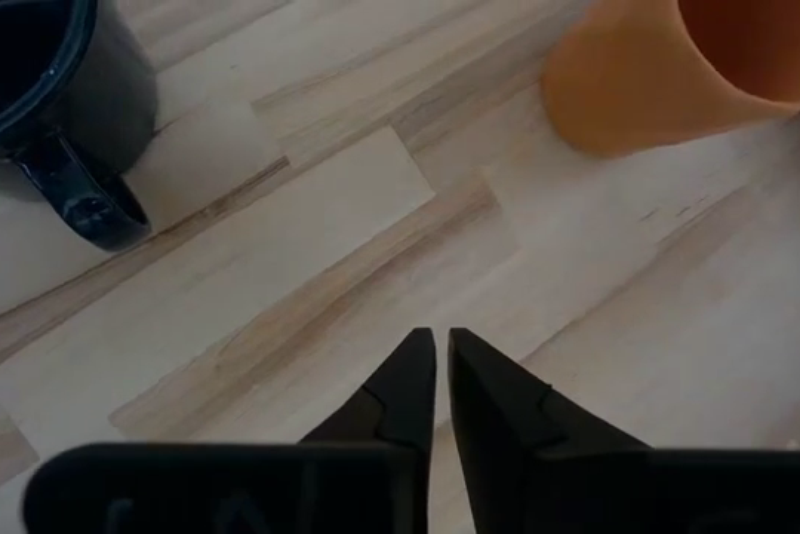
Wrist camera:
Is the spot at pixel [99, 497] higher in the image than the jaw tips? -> no
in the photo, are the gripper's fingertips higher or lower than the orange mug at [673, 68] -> lower
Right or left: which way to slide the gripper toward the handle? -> left
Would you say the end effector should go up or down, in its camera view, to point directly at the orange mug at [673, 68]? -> up
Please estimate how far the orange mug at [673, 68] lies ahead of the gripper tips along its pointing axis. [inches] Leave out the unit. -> 3.4
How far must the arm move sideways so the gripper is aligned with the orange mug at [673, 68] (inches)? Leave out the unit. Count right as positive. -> 3.4
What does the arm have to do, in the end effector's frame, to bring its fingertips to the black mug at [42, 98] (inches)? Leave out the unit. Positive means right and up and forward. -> -4.0, 2.2, 1.2
